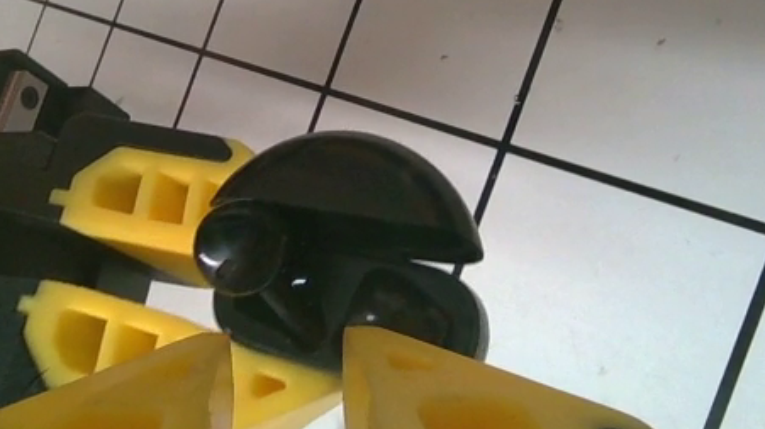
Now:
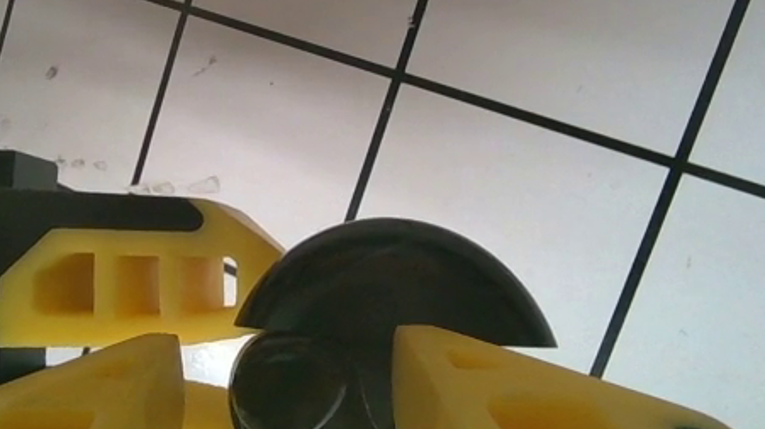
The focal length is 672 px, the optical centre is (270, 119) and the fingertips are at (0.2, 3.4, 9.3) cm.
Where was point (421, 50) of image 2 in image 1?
[525, 123]
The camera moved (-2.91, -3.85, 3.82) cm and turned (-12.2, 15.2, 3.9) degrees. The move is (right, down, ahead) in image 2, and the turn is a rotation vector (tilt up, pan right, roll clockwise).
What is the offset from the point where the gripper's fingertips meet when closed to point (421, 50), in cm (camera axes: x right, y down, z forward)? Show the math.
Same point in image 1: (525, 123)
Lens distortion: small
With the camera's turn undone = (525, 123) rotated by (12.2, -15.2, -3.9) degrees = (334, -30)
Disparity in x = 334 - 421 = -87 px
Pixels from centre = 334 - 270 = 64 px
Depth = (focal length × move right - pixels from centre × move ahead) / disparity = (672 × (-2.91) - 64 × 3.82) / (-87) = (-1955.52 - 244.48) / (-87) = -2200 / (-87) = 25.3 cm
Right of the camera = (x - centre x) × depth / focal length = (421 - 270) × 25.3 / 672 = 5.7 cm
Down from the camera = (y - centre y) × depth / focal length = (50 - 119) × 25.3 / 672 = -2.6 cm
From the fingertips = (right, down, depth) - fingertips = (5.7, -2.6, 25.3) - (0.2, 3.4, 9.3) = (5.5, -6.0, 16.0) cm
Is that point where the fingertips would close? no
